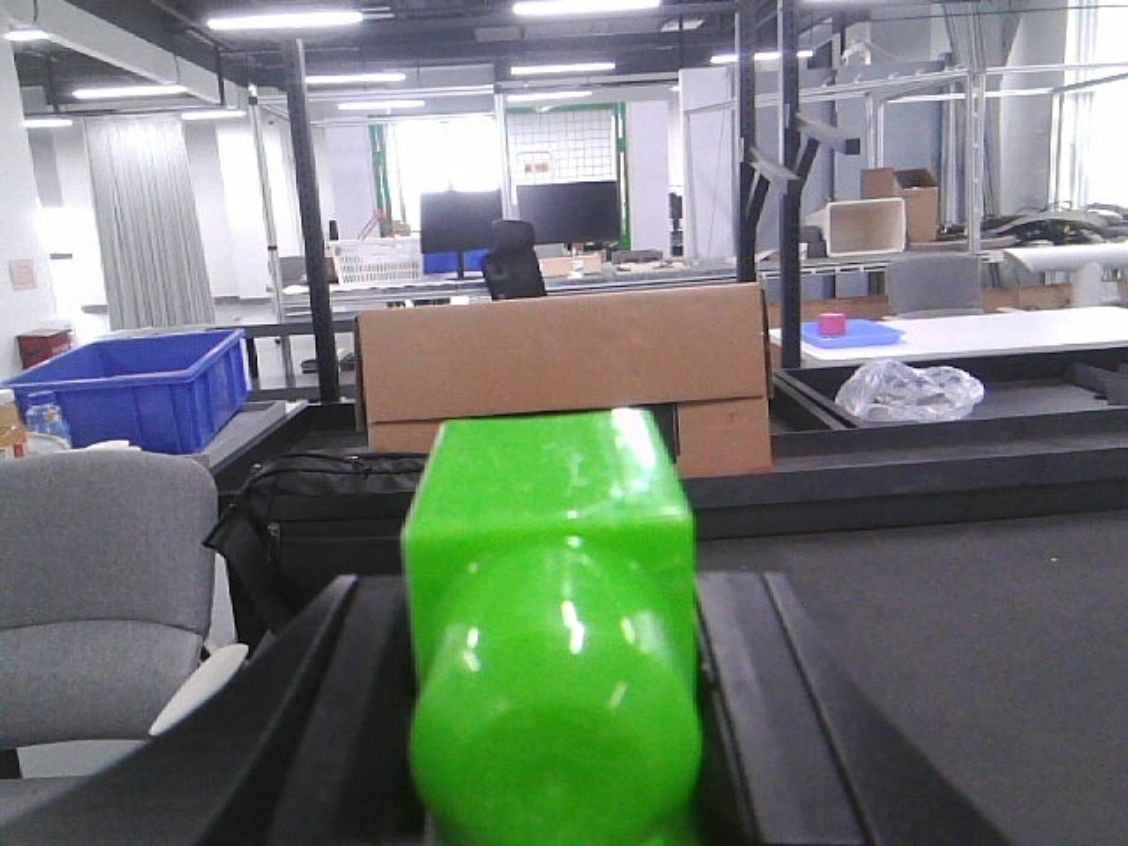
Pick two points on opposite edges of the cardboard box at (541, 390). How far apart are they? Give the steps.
True size ≈ 44.5 cm
Edge pixels: (363, 402), (765, 377)
Size in the image = sqrt((765 - 363)^2 + (402 - 377)^2) = 403 px
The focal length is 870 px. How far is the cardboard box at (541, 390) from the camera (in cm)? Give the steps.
Depth = focal length * true size / size in the image = 870 * 44.5 / 403 = 96.1 cm
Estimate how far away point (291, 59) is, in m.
1.773
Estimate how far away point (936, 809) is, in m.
0.067
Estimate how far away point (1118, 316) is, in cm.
231.3
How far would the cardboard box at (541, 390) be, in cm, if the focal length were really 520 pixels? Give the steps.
Depth = focal length * true size / size in the image = 520 * 44.5 / 403 = 57.4 cm
